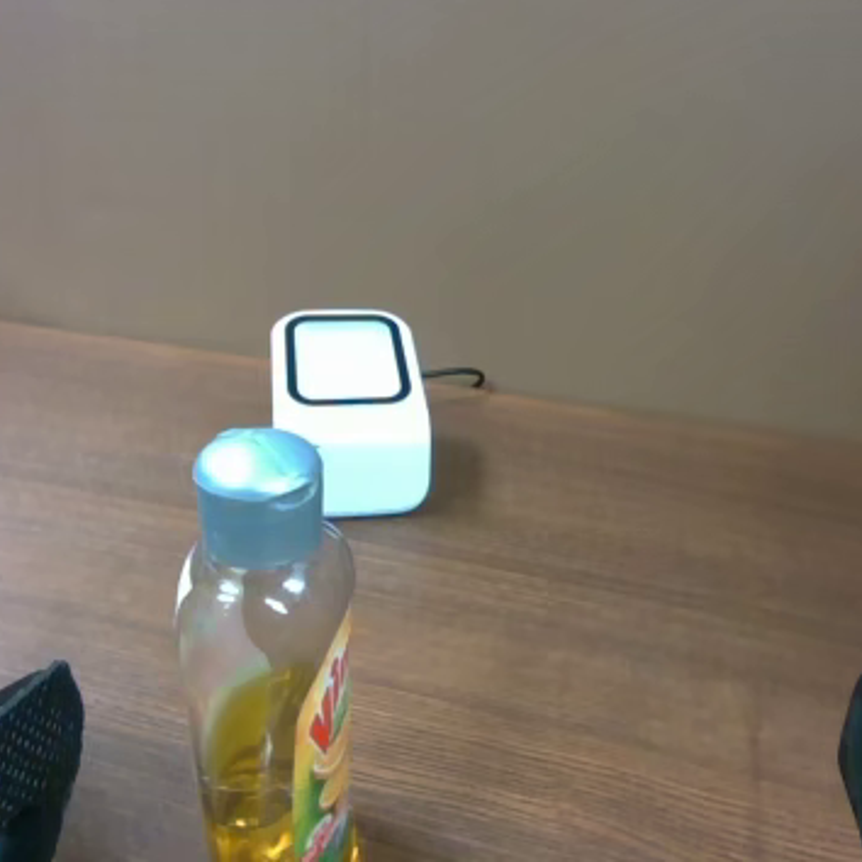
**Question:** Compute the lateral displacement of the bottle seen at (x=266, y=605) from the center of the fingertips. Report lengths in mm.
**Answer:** Left: 49 millimetres.

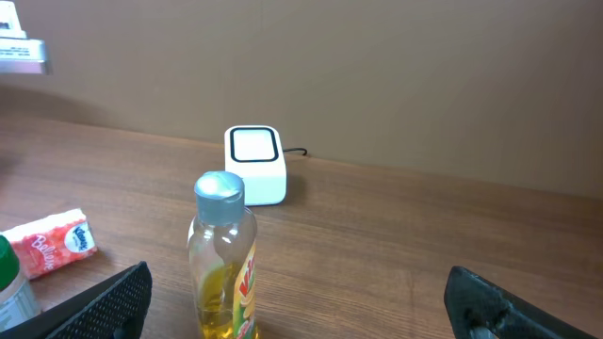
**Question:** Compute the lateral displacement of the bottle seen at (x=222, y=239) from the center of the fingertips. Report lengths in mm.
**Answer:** Left: 49 millimetres.

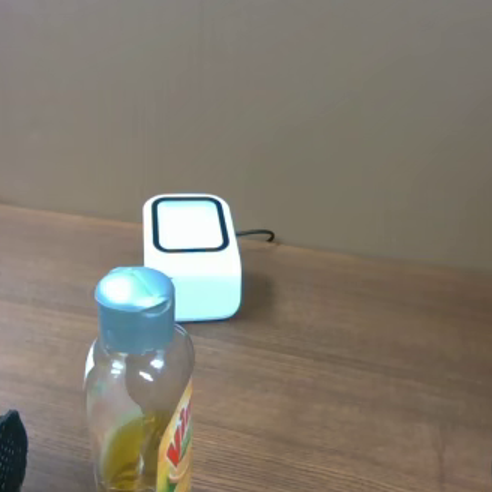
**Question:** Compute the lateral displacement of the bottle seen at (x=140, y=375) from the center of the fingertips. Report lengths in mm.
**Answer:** Left: 49 millimetres.

